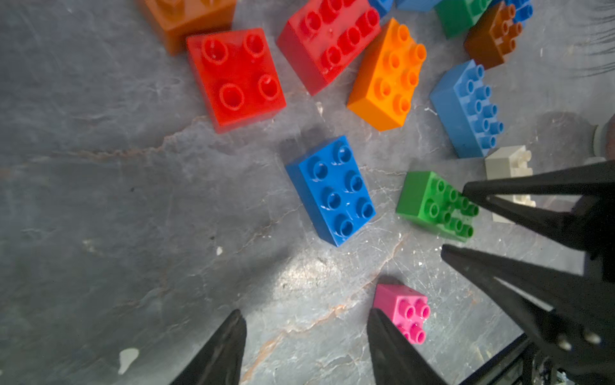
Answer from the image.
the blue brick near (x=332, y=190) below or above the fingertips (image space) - above
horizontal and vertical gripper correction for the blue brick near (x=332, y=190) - right by 0.014 meters; up by 0.041 meters
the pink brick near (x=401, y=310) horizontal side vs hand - right
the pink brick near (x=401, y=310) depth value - 0.139 meters
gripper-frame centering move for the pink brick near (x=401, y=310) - right by 0.063 meters; down by 0.037 meters
